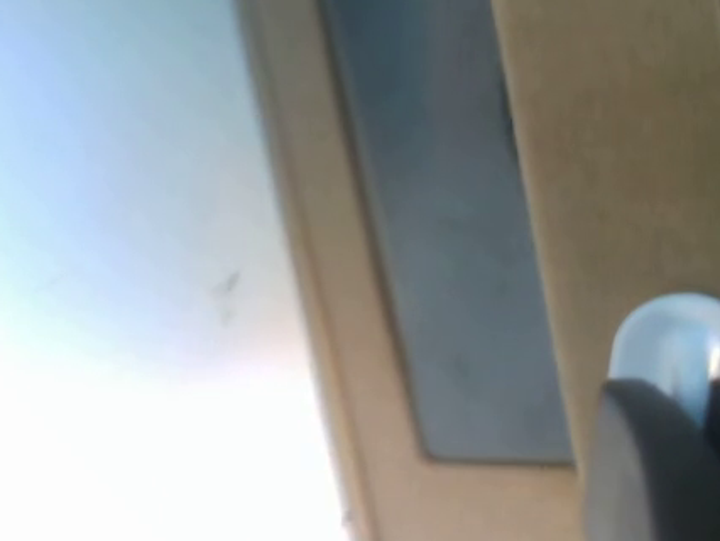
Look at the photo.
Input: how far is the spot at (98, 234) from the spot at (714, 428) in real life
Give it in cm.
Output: Approximately 20.5 centimetres.
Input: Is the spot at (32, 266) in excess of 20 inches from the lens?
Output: No.
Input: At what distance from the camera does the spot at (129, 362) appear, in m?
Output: Approximately 0.285 metres.
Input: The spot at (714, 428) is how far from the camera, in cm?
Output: Approximately 10.6 centimetres.
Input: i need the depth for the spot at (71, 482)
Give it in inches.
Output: Approximately 10.4 inches.
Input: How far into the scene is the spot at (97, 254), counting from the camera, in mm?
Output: Approximately 277 millimetres.
